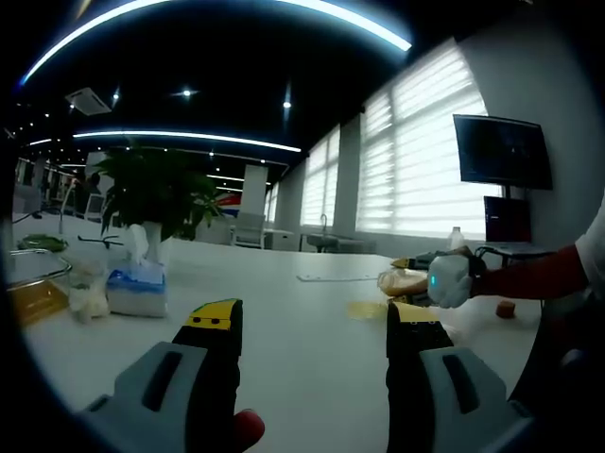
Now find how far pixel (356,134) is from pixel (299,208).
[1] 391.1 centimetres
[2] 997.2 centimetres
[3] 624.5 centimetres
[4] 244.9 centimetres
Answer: [4]
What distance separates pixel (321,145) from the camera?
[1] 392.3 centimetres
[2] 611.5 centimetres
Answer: [1]
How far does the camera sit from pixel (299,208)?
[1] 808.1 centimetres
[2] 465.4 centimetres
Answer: [2]
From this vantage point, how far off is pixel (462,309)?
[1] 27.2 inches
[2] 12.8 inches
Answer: [2]
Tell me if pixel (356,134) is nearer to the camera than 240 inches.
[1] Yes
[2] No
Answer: [1]
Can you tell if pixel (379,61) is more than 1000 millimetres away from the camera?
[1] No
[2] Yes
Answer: [2]
